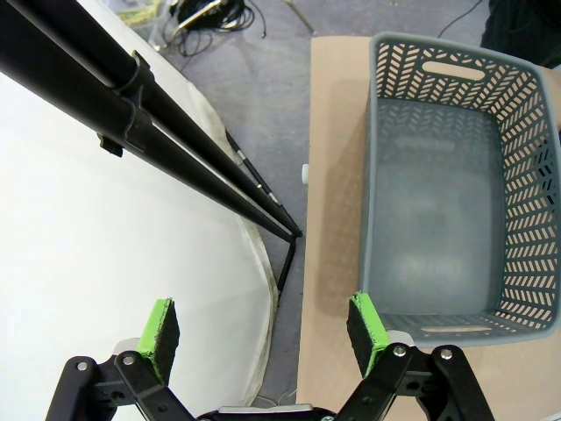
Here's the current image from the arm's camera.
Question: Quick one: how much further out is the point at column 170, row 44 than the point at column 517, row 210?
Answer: 119.8 centimetres.

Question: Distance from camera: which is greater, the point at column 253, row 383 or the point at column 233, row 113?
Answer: The point at column 233, row 113.

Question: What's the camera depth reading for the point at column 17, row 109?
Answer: 32.8 centimetres.

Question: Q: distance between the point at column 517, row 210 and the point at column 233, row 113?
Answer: 127.5 centimetres.

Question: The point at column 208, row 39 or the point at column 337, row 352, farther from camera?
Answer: The point at column 208, row 39.

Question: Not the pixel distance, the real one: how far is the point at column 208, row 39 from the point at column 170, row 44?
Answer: 22.3 centimetres.

